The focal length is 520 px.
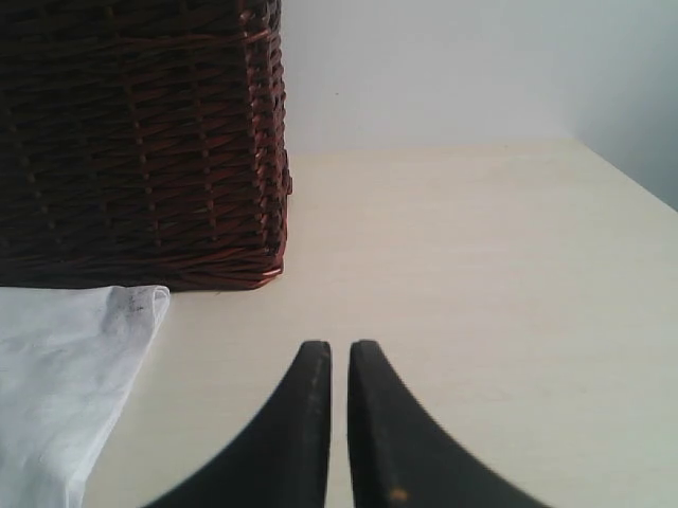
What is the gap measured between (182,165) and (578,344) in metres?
0.322

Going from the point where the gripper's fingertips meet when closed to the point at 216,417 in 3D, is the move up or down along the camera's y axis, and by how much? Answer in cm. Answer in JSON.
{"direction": "down", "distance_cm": 8.5}

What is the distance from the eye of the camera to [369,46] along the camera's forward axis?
0.635m

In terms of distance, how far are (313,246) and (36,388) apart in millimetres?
253

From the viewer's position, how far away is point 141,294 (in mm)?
446

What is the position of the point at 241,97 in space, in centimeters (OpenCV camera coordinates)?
(-6.8, -9.6, 37.0)

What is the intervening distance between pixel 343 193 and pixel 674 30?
0.455m

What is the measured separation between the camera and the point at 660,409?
13.25 inches

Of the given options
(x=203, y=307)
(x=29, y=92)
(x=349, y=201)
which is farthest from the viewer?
(x=349, y=201)

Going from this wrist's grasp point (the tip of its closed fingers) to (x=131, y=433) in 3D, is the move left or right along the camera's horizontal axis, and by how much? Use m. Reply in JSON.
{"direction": "left", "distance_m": 0.126}

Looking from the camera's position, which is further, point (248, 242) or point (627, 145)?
point (627, 145)

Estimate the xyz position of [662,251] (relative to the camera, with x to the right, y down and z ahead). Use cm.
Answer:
(30.2, 1.7, 48.9)

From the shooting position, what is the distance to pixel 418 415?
0.280 feet

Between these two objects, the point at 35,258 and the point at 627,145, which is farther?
the point at 627,145

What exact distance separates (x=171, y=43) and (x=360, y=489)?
1.059 feet

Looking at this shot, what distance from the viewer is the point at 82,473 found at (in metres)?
0.299

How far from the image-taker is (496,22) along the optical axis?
0.628 metres

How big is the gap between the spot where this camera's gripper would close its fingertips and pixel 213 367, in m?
0.273

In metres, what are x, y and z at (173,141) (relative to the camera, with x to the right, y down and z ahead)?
(-0.119, -0.067, 0.381)

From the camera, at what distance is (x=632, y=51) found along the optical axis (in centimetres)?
65.7

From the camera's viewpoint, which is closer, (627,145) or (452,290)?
(452,290)

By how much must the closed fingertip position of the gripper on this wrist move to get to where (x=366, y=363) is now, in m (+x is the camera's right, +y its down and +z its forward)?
(0.006, -0.006, -0.018)

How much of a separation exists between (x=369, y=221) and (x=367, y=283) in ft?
0.352

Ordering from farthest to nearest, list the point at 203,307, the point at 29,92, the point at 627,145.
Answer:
the point at 627,145, the point at 203,307, the point at 29,92

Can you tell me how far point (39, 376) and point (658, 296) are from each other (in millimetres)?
475

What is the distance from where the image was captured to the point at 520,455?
1.018ft

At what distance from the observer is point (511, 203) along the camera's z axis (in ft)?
1.883
